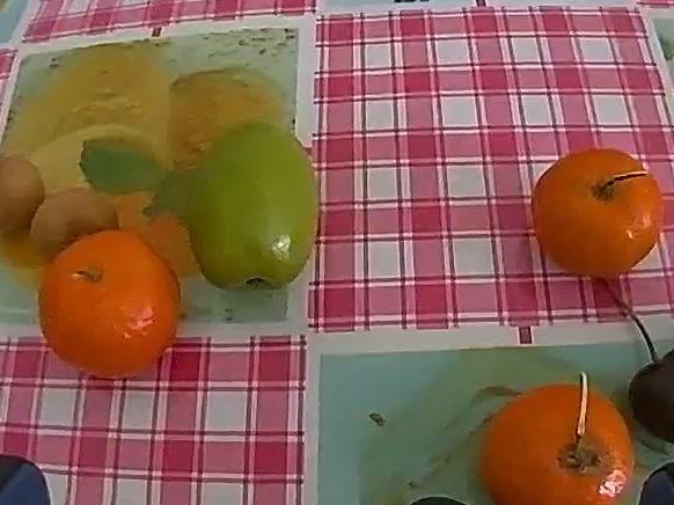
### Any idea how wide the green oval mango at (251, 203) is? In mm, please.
roughly 36mm

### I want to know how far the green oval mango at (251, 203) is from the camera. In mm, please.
About 185mm from the camera.

